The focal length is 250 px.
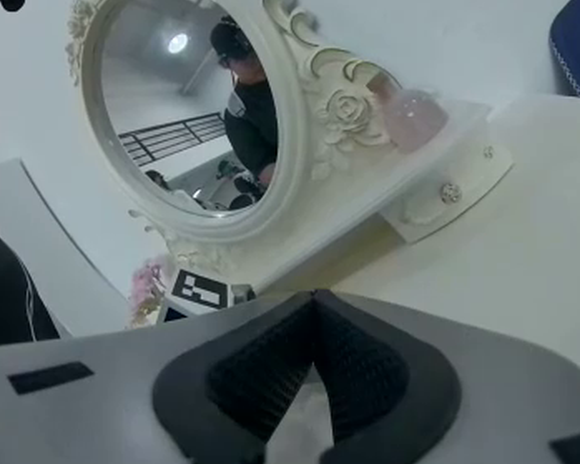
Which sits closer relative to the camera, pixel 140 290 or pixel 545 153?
pixel 545 153

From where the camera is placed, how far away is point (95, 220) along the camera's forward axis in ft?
2.599

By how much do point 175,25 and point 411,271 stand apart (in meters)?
0.615

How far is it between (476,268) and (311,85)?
0.329m

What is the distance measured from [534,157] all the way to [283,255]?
1.325 ft

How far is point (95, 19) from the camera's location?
366 mm

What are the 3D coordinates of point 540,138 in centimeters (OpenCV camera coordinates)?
(30.0, -9.2, 20.3)

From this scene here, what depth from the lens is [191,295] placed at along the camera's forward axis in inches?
8.89

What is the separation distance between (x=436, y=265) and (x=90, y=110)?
793 millimetres

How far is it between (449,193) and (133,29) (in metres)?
0.704

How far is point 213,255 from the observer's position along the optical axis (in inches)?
23.79

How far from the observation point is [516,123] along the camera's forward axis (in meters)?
0.255

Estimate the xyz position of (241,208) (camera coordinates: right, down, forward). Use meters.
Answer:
(-0.106, -0.049, 0.552)

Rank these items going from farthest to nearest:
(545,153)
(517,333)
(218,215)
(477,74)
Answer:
(218,215) → (477,74) → (545,153) → (517,333)

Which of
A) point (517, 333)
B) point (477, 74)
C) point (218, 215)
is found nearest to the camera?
point (517, 333)

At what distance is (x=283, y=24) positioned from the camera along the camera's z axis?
0.970ft

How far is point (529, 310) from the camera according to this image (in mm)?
140

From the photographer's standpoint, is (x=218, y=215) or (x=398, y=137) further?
(x=218, y=215)

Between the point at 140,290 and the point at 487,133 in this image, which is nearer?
the point at 487,133

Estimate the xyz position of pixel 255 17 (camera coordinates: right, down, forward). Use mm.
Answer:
(-62, -326, 299)

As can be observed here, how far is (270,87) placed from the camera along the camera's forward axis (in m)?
0.390

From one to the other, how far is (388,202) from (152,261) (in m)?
0.669

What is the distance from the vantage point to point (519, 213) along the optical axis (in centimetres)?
19.2
